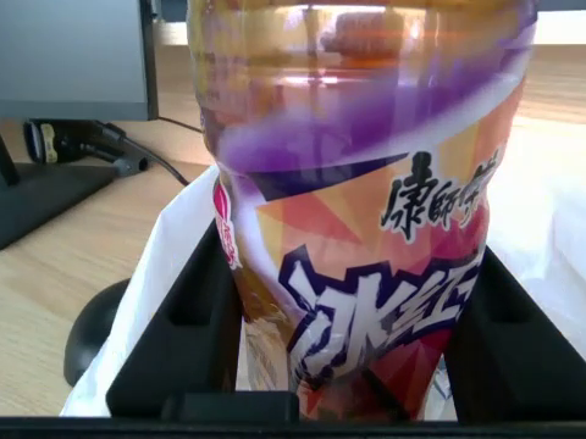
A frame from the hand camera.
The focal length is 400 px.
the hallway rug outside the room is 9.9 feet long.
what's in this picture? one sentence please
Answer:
a drink bottle with a colorful orange and purple label is held up close to the camera by a dark gripper, with a wooden desk, a black mouse and part of a monitor behind it.
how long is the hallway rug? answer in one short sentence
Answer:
the hallway rug is 9.9 feet long.
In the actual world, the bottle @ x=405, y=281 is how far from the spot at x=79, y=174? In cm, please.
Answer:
A string stretched from the bottle @ x=405, y=281 to the spot at x=79, y=174 would measure 52.7 centimeters.
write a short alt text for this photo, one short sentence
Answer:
a gripper holding a brightly labeled drink over a desk.
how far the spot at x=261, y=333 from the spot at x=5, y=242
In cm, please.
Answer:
Going straight from the spot at x=261, y=333 to the spot at x=5, y=242 covers 39.2 centimeters.
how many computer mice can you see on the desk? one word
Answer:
one
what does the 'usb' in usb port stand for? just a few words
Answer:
universal serial bus
